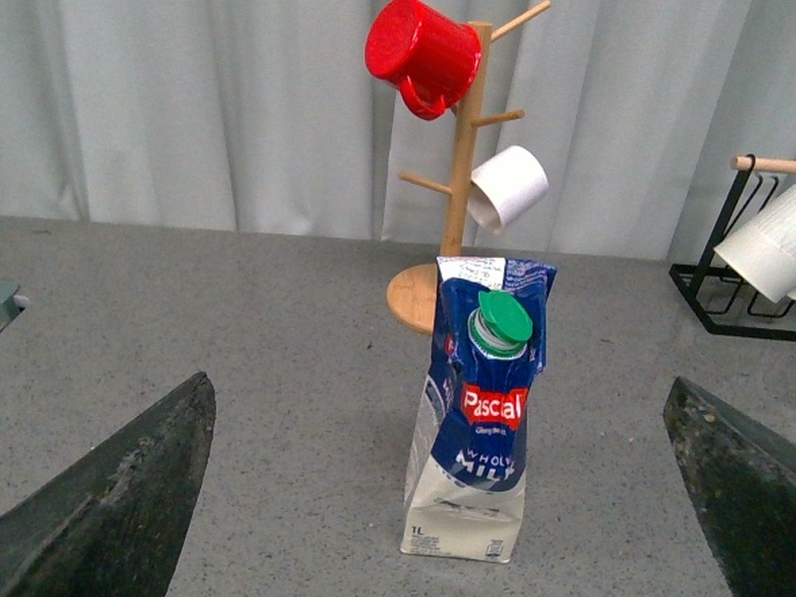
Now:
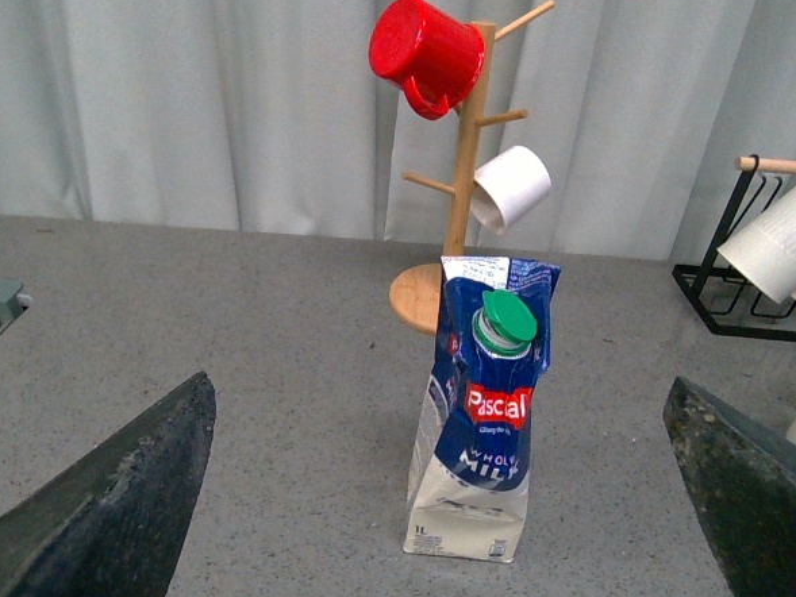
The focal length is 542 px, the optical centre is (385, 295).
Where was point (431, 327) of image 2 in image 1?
[429, 327]
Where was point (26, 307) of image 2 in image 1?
[22, 308]
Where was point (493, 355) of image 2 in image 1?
[489, 356]
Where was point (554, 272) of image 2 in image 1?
[550, 272]
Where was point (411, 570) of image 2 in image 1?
[408, 571]
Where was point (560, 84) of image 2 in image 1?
[556, 84]
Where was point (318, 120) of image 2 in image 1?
[315, 121]
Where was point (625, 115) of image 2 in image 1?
[621, 115]
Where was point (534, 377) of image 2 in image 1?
[530, 377]
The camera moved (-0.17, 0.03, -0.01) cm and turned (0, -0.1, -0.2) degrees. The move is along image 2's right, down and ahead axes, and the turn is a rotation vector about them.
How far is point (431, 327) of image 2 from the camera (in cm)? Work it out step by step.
In image 1: (429, 327)
Lens distortion: small
Without the rotation = (429, 327) rotated by (0, 0.1, 0.2) degrees = (430, 327)
Disparity in x = 430 − 431 = -1 px, too small to triangulate
Estimated depth ≈ 56.1 cm
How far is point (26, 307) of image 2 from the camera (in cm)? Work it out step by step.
In image 1: (22, 308)
Lens distortion: small
Without the rotation = (22, 308) rotated by (0, 0.1, 0.2) degrees = (23, 307)
Disparity in x = 23 − 26 = -3 px, too small to triangulate
Estimated depth ≈ 57.9 cm
